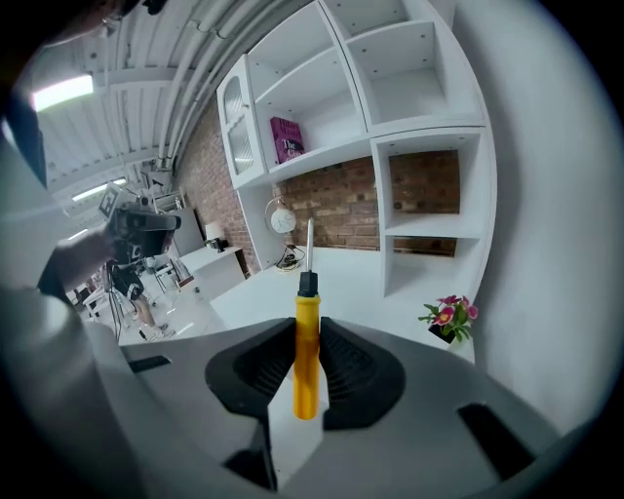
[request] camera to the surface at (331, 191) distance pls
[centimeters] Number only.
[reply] 77.7
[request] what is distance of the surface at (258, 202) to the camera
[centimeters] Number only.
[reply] 84.3
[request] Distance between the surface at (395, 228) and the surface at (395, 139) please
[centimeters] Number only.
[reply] 23.6
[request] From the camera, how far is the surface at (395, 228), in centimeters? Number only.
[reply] 38.6
